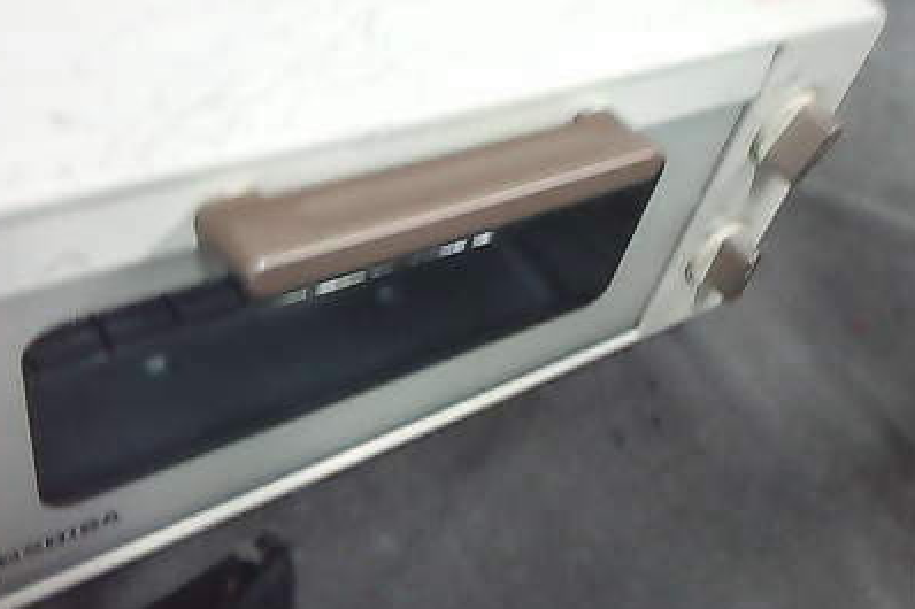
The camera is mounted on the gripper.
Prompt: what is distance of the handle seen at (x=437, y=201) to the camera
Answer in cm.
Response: 27 cm

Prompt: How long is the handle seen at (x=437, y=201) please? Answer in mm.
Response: 135 mm

